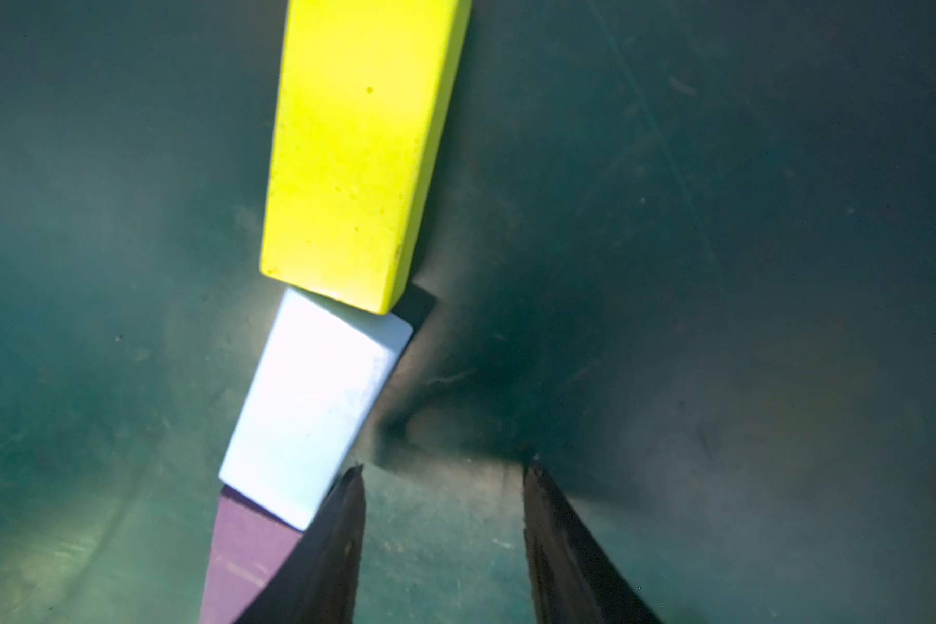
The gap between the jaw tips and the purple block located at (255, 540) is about 50 mm.
